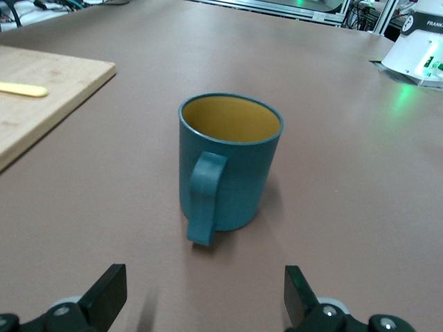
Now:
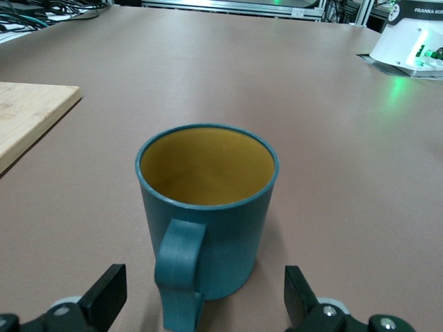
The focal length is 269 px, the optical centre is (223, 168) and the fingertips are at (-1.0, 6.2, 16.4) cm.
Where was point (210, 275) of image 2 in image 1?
[223, 205]
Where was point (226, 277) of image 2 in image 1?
[235, 211]
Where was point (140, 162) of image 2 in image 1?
[181, 111]
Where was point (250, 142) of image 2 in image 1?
[263, 110]
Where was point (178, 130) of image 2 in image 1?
[209, 96]
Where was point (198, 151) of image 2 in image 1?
[221, 114]
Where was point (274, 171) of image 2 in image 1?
[280, 128]
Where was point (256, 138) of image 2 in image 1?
[268, 107]
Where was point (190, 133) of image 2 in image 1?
[217, 100]
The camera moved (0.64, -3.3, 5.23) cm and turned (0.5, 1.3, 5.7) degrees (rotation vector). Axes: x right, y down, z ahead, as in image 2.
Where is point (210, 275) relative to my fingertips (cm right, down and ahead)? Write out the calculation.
In image 1: (223, 205)
Lens distortion: small
Corrected for the turn = (223, 205) rotated by (-0.5, -1.3, -5.7) degrees = (221, 208)
Parallax in y = 208 - 275 = -67 px
Pixels from centre = 208 - 168 = 40 px
Depth = (focal length · move down - pixels from centre · move ahead) / parallax = (269 · (-3.3) - 40 · 5.23) / (-67) = (-887.7 - 209.2) / (-67) = -1096.9 / (-67) = 16.4 cm
Right of the camera = (x - centre x) · depth / focal length = (210 - 223) · 16.4 / 269 = -0.8 cm
Down from the camera = (y - centre y) · depth / focal length = (275 - 168) · 16.4 / 269 = 6.5 cm
From the fingertips = (right, down, depth) - fingertips = (-0.8, 6.5, 16.4) - (-1.0, 6.2, 16.4) = (0.2, 0.3, 0.0) cm
Is that point where the fingertips would close? yes
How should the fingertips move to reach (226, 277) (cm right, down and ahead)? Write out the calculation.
In image 1: (235, 211)
Lens distortion: small
Corrected for the turn = (235, 211) rotated by (-0.5, -1.3, -5.7) degrees = (233, 212)
Parallax in y = 212 - 277 = -65 px
Pixels from centre = 212 - 168 = 44 px
Depth = (focal length · move down - pixels from centre · move ahead) / parallax = (269 · (-3.3) - 44 · 5.23) / (-65) = (-887.7 - 230.12) / (-65) = -1117.82 / (-65) = 17.2 cm
Right of the camera = (x - centre x) · depth / focal length = (226 - 223) · 17.2 / 269 = 0.2 cm
Down from the camera = (y - centre y) · depth / focal length = (277 - 168) · 17.2 / 269 = 7.0 cm
From the fingertips = (right, down, depth) - fingertips = (0.2, 7.0, 17.2) - (-1.0, 6.2, 16.4) = (1.2, 0.8, 0.8) cm
Is that point where the fingertips would close? maybe
